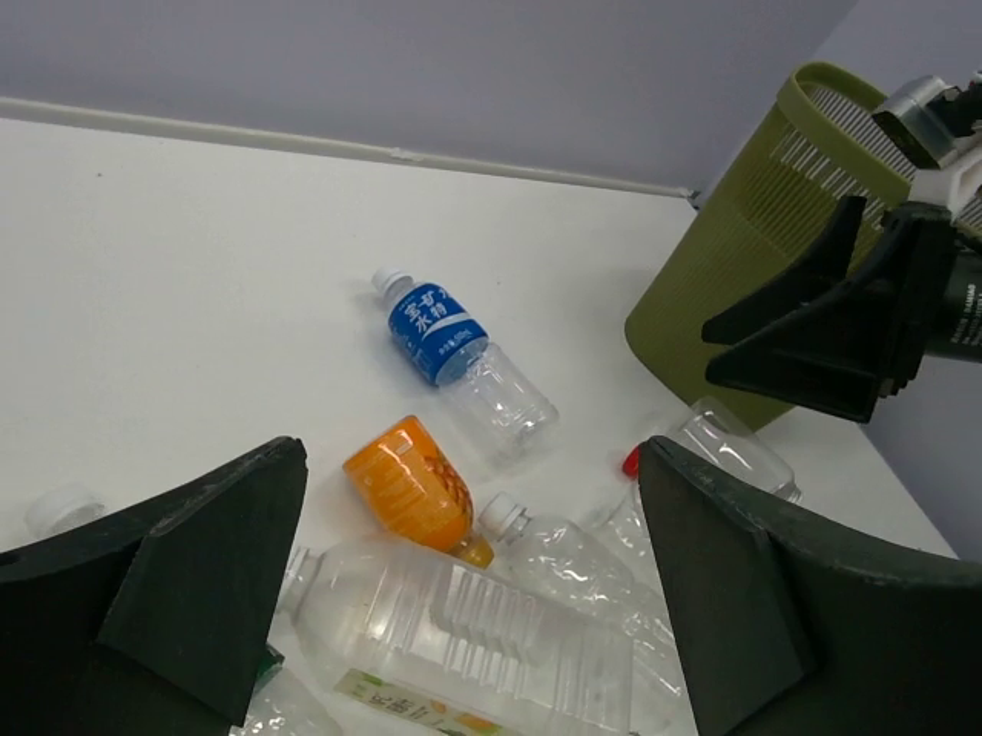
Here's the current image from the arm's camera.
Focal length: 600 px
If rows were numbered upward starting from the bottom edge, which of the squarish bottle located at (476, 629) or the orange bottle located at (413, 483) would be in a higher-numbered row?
the orange bottle
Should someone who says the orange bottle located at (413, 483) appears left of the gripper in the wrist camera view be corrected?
no
